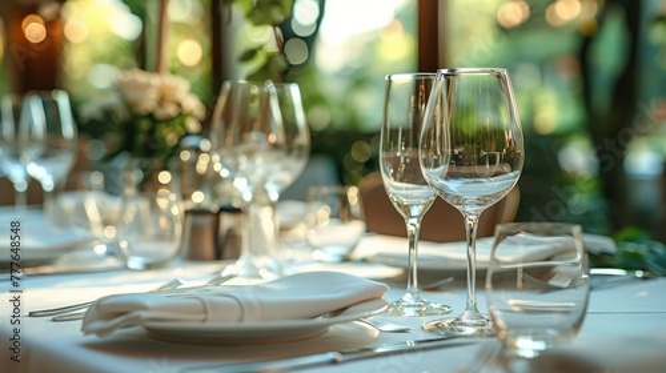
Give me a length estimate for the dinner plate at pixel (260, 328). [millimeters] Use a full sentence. The longest side of the dinner plate at pixel (260, 328) is approximately 188 millimeters.
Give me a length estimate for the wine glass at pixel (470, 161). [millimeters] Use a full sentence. The longest side of the wine glass at pixel (470, 161) is approximately 224 millimeters.
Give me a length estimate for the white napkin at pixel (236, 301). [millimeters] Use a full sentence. The longest side of the white napkin at pixel (236, 301) is approximately 253 millimeters.
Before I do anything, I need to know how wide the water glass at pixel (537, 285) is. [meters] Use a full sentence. The breadth of the water glass at pixel (537, 285) is about 0.076 meters.
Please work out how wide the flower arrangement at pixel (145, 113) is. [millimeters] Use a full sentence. The real-world width of the flower arrangement at pixel (145, 113) is close to 170 millimeters.
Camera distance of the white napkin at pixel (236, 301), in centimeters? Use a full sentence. The estimated depth of the white napkin at pixel (236, 301) from the camera is 128.6 centimeters.
